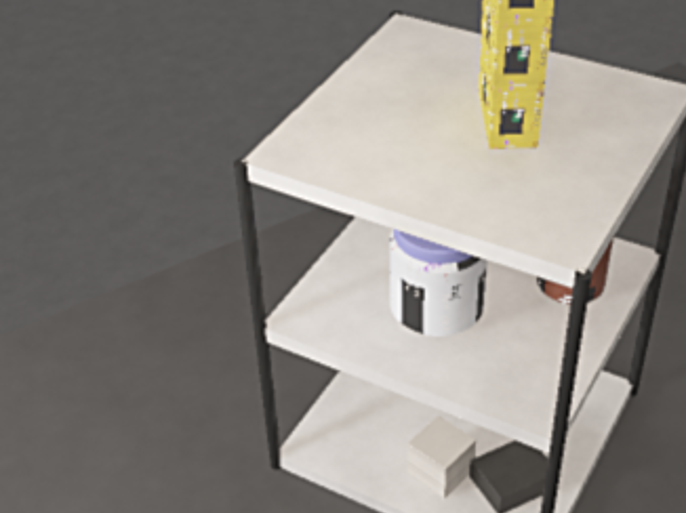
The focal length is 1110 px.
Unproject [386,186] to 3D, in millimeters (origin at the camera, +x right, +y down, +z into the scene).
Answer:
(33, -53, 839)

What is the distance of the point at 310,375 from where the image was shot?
1206 mm

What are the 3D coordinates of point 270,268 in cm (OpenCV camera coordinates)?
(-8.8, 1.4, 134.2)

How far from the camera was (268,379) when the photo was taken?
40.28 inches

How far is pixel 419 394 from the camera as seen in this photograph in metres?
0.93

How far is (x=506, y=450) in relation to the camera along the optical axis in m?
1.06

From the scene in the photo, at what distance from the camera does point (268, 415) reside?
1.06 m

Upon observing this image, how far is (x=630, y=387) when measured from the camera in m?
1.16

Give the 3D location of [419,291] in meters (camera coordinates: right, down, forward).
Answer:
(0.065, 0.029, 0.932)

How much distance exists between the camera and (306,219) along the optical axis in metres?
1.41

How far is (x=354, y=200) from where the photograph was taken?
0.83 metres

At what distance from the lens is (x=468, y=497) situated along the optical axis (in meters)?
1.06
